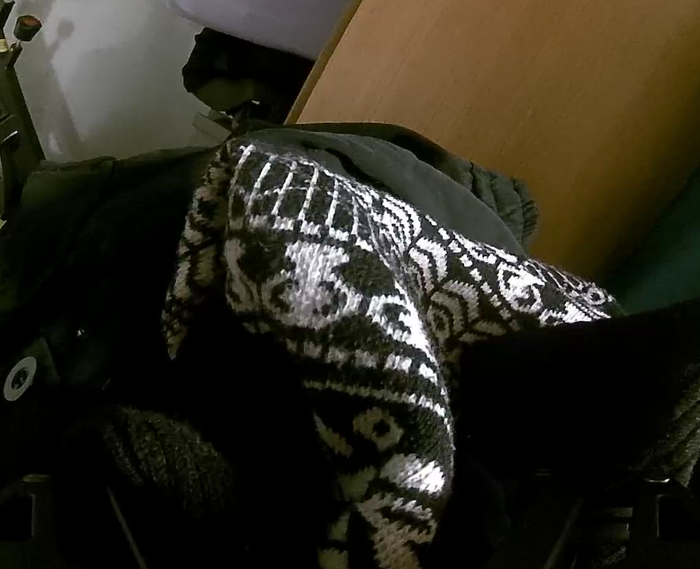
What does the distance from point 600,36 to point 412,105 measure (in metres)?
0.143

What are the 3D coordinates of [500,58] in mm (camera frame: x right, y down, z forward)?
(100, -153, 311)

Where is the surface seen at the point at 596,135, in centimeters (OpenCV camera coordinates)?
(16.8, -10.4, 31.2)

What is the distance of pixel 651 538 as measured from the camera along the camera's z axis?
66 mm

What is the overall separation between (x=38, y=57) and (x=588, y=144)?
1.320 m

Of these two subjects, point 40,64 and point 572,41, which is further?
point 40,64

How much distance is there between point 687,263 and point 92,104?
4.223 feet

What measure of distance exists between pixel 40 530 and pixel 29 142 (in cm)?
102.9

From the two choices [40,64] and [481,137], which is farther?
[40,64]

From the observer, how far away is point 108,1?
99.7 cm

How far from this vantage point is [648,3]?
0.864 feet

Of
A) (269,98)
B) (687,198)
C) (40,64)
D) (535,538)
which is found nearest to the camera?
(535,538)

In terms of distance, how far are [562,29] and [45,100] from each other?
4.231 feet

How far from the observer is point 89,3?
1000 mm

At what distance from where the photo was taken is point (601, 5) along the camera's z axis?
275mm

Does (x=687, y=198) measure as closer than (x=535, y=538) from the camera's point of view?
No

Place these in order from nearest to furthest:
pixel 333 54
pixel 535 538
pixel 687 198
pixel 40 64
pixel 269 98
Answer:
1. pixel 535 538
2. pixel 687 198
3. pixel 333 54
4. pixel 269 98
5. pixel 40 64

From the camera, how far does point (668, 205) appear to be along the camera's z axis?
0.307 meters

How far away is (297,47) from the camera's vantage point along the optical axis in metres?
0.627

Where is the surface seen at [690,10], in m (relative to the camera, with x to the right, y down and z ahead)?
(0.230, -0.191, 0.254)

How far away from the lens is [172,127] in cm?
112.2

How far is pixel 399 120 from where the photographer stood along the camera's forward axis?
1.151ft

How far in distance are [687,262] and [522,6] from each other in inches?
7.89
